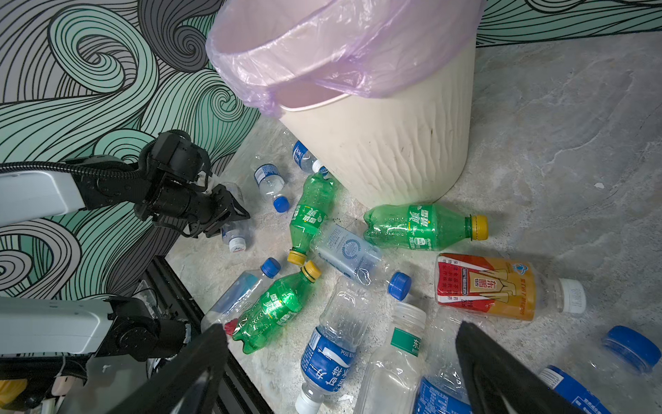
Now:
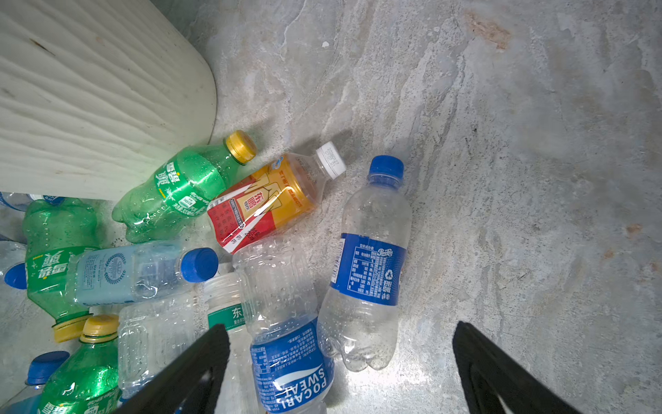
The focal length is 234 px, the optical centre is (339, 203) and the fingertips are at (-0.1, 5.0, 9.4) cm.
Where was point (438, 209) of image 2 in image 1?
out of view
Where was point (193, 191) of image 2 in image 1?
[430, 238]
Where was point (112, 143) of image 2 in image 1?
[405, 182]
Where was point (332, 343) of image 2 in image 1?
out of view
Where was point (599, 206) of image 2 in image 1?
out of view
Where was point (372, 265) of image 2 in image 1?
out of view
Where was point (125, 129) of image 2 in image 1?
[417, 178]
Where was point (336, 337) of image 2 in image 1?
out of view
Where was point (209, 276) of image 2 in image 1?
[401, 298]
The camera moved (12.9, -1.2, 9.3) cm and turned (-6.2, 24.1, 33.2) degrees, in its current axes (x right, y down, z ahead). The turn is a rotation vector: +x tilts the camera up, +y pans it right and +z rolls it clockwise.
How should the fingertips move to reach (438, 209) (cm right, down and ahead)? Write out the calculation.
Same point in image 1: out of view, so can't triangulate
Estimated depth ≈ 21.9 cm
Right of the camera = (x − centre x) × depth / focal length = (438 − 339) × 21.9 / 234 = 9.3 cm
Down from the camera = (y − centre y) × depth / focal length = (209 − 203) × 21.9 / 234 = 0.6 cm
From the fingertips = (right, down, depth) − fingertips = (9.3, 0.6, 21.9) − (-0.1, 5.0, 9.4) = (9.4, -4.4, 12.5) cm
Between the fingers? no
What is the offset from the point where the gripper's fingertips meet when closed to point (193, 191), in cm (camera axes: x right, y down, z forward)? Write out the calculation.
Same point in image 1: (430, 238)
Lens distortion: small
With the camera's turn undone = (430, 238) rotated by (6.2, -24.1, -33.2) degrees = (329, 187)
Parallax in x = 329 − 193 = 136 px
Pixels from centre = 329 − 339 = -10 px
Depth = (focal length × move right − pixels from centre × move ahead) / parallax = (234 × 12.9 − (-10) × 9.3) / 136 = (3018.6 − (-93)) / 136 = 3111.6 / 136 = 22.9 cm
Right of the camera ≈ -14.3 cm
Down from the camera ≈ -1.0 cm
From the fingertips = (right, down, depth) − fingertips = (-14.3, -1.0, 22.9) − (-0.1, 5.0, 9.4) = (-14.2, -6.0, 13.5) cm
Between the fingers? no
